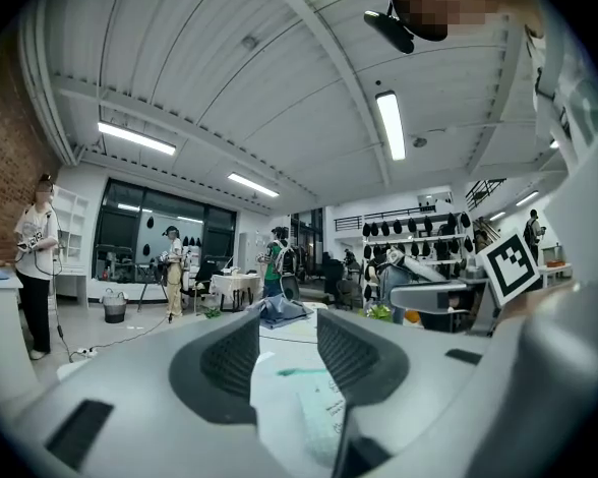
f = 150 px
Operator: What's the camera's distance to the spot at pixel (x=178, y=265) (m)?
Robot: 2.07 m
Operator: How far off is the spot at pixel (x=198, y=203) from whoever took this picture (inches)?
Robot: 139 in
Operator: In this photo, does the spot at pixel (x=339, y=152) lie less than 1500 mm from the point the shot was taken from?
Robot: No
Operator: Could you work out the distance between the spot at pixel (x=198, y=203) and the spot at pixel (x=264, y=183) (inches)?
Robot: 74 in
